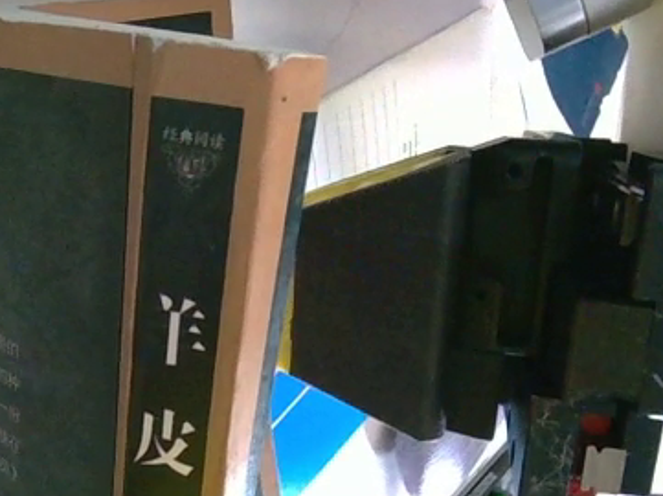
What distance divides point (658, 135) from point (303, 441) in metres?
0.16

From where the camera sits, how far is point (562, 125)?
45.8cm

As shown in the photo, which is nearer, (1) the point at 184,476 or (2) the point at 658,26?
(1) the point at 184,476

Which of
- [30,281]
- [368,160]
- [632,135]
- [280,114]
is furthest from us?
[368,160]

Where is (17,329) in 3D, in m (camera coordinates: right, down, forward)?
(-0.045, 0.012, 0.098)

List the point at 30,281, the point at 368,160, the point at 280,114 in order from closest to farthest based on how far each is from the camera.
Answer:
the point at 280,114, the point at 30,281, the point at 368,160

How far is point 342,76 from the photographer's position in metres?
0.25

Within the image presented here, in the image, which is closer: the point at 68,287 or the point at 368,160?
the point at 68,287

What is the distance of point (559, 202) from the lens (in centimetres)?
14.2

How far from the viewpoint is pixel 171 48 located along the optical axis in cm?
7.4

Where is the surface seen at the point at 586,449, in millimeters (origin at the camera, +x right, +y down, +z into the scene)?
(47, 38, 140)

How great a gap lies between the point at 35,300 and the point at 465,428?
96 millimetres

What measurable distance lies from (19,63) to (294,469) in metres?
0.20

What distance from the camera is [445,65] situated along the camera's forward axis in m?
0.31

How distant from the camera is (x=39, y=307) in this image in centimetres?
9.4

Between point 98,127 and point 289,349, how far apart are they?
0.09 meters

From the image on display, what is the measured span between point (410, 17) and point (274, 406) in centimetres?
15.2

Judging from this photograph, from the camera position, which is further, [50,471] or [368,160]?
[368,160]

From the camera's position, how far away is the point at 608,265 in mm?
137

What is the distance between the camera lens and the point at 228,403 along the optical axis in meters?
0.08

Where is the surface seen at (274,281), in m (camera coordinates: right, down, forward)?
(-0.007, 0.004, 0.082)

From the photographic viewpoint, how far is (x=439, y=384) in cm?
15.2

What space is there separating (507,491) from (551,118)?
0.23m
